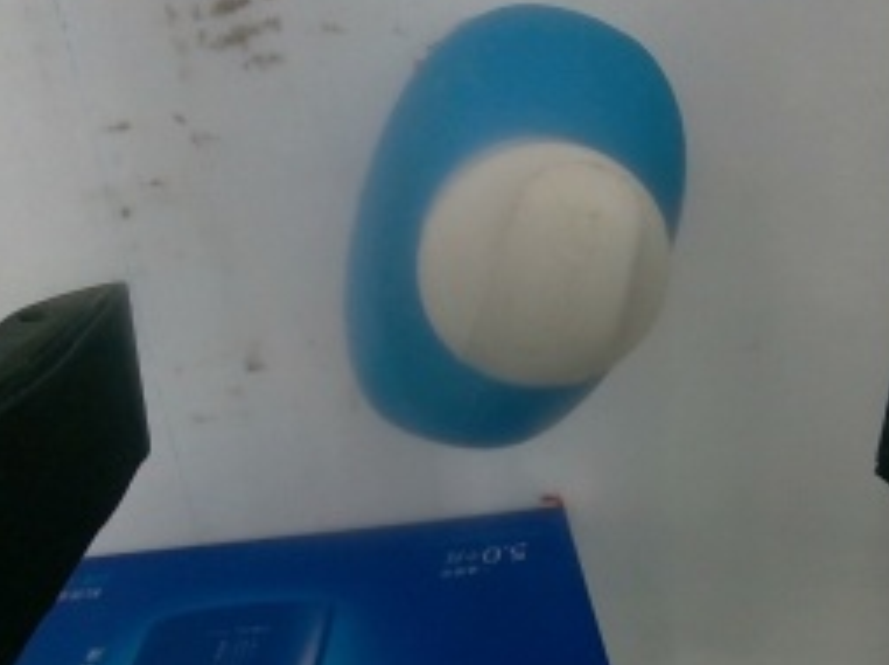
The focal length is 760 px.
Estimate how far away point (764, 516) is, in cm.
31.9
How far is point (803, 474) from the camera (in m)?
0.31
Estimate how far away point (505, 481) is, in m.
0.31
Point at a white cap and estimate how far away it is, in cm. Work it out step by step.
Pixel: (540, 232)
Endpoints: (418, 262), (666, 262)
Size in the image = 666 - 418 = 248 px
True size ≈ 3.1 cm
Depth = focal length · true size / size in the image = 760 · 3.1 / 248 = 9.5 cm
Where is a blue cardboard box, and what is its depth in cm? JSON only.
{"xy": [449, 596], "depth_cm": 27.0}
